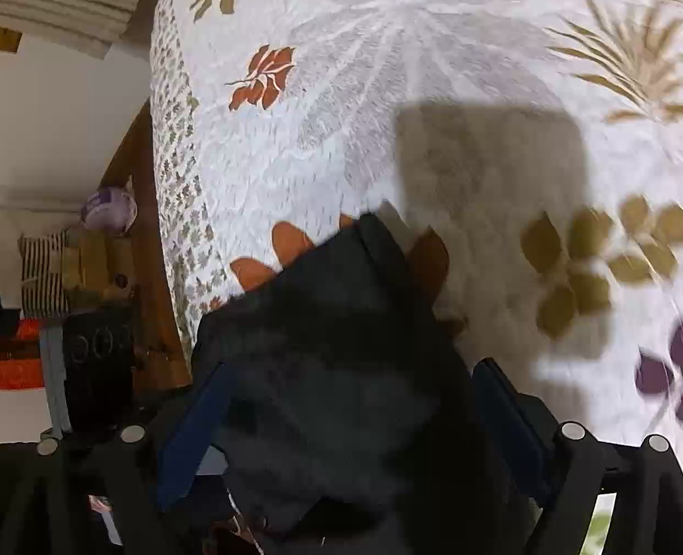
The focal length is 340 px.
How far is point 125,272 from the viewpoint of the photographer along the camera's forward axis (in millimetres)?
1387

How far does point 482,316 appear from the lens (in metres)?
0.155

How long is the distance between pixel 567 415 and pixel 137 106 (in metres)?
1.597

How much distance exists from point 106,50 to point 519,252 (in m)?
1.131

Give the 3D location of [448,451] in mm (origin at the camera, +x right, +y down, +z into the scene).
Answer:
(52, 86, 146)

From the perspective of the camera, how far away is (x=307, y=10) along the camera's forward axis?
19.2 cm

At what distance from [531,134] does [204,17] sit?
1.106 ft

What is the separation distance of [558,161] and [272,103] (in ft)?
0.602

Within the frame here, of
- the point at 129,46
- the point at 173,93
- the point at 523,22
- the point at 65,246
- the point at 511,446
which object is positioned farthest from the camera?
the point at 65,246

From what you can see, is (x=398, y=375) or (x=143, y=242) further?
(x=143, y=242)

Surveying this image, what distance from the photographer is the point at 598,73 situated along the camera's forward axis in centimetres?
11.2

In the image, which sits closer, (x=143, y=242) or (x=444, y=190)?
(x=444, y=190)

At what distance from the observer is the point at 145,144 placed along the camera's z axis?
132.9 cm

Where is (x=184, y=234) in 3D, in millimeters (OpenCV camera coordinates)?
(-142, -38, 281)

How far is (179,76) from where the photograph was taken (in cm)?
28.4

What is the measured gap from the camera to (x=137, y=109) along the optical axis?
1.128m

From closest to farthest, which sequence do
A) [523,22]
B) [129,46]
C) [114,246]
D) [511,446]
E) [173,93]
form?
[511,446], [523,22], [173,93], [129,46], [114,246]

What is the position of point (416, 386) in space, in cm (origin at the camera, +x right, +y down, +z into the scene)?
(3.6, 5.2, 15.5)

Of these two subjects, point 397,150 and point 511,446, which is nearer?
point 511,446

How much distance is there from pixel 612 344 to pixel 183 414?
7.00 inches

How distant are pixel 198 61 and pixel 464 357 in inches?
13.38

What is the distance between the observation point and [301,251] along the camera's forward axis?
20.4cm

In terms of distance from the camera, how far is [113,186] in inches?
58.46
